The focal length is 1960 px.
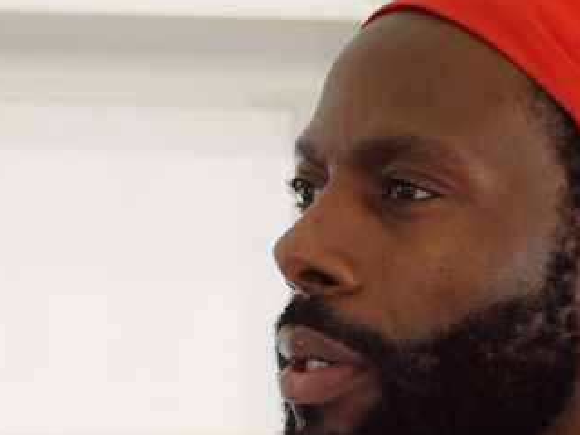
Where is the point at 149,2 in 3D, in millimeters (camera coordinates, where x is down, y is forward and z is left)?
(-318, 2938, 208)

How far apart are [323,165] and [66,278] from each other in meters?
1.86

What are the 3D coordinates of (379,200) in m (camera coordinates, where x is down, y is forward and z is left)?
(-0.01, 1.17, -0.05)

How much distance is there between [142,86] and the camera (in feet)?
9.42

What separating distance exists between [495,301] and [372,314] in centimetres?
7

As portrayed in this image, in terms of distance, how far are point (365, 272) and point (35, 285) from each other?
6.29ft

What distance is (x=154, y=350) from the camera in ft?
9.87

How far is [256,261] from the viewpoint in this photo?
3.01 metres

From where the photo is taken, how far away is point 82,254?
3021mm

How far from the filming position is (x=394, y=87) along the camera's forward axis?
1189 millimetres

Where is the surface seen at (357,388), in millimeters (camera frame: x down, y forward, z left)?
(101, 1160, -40)

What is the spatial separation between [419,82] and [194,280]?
1.85m

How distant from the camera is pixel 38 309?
302 centimetres

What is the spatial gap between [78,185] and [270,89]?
0.34 m

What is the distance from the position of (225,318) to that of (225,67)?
41 centimetres

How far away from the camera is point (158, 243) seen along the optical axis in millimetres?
3022

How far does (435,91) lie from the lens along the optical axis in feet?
3.87

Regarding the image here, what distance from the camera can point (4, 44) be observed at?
283cm
